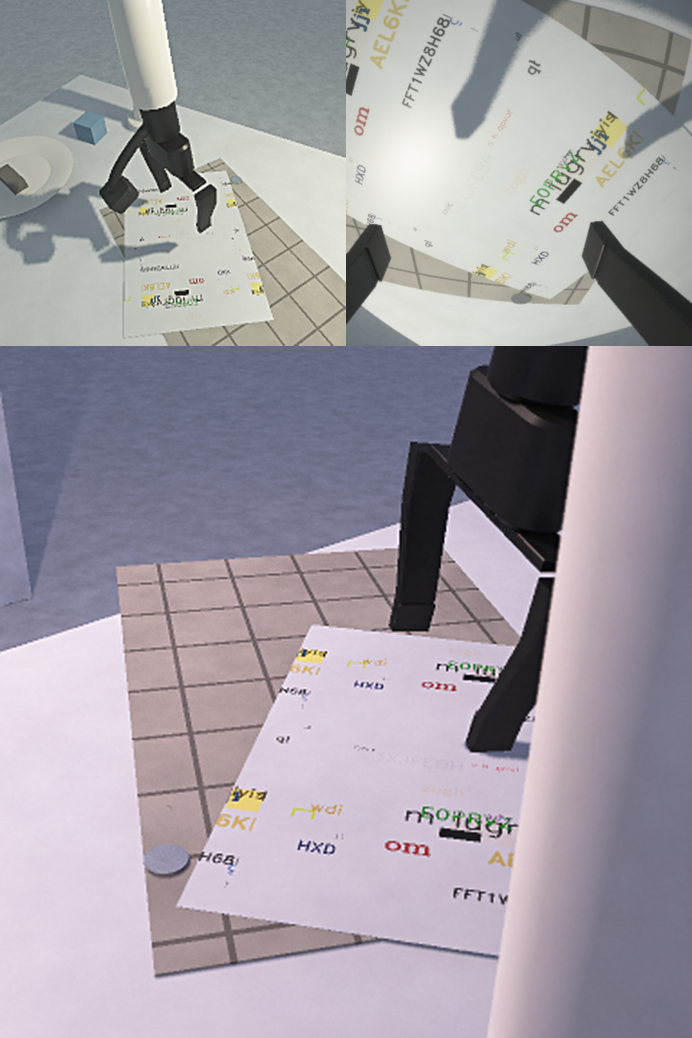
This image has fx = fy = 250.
(1) Point [660, 24] is how far from the camera (centimeters)? No need to be exact.
Solution: about 11 cm
(2) Please compute the straight-line distance between point [506, 280] and point [386, 277]. Report lengths in centimeters. No need to be exact.
Solution: about 14 cm
(3) farther from camera: the coin near [520, 298] or point [585, 155]?
Solution: the coin near [520, 298]
(4) Work out which of point [501, 58] and point [386, 277] is closer to the camera.
Solution: point [501, 58]
(5) Estimate the distance between the camera and point [506, 280]. Report lengths in centimeters. No need to be exact.
Solution: about 23 cm
